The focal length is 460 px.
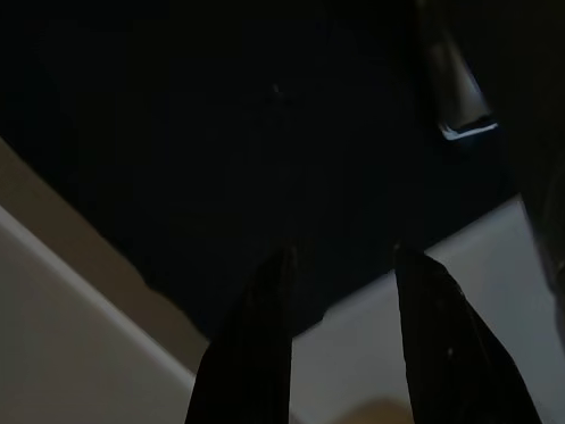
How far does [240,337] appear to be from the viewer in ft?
0.25

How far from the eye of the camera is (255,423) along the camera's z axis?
0.07 metres

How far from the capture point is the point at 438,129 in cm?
29.6

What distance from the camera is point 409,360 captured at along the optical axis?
9.1 centimetres

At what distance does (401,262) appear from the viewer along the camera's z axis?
97mm

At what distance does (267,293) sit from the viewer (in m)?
0.09

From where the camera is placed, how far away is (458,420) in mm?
69
